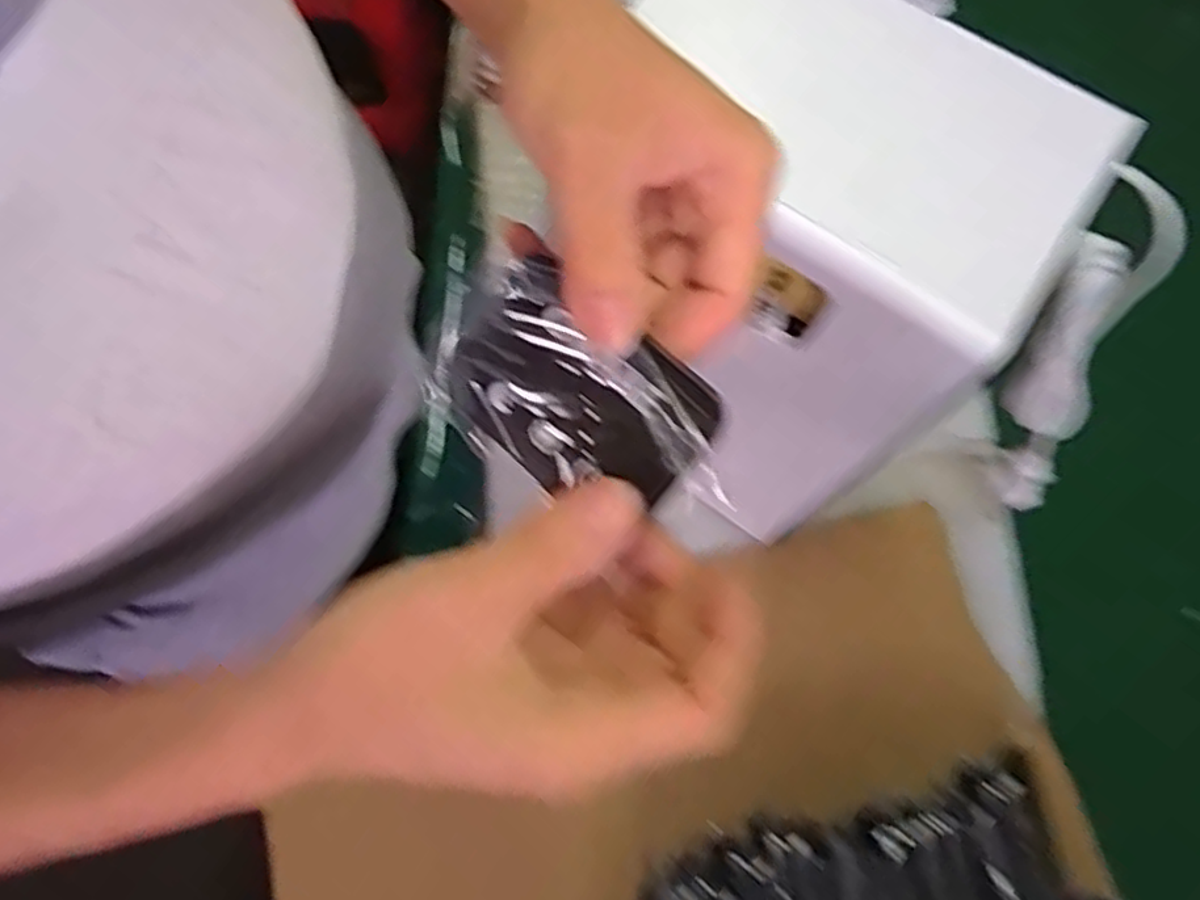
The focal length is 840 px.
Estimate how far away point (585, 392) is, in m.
0.26
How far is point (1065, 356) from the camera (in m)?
0.43
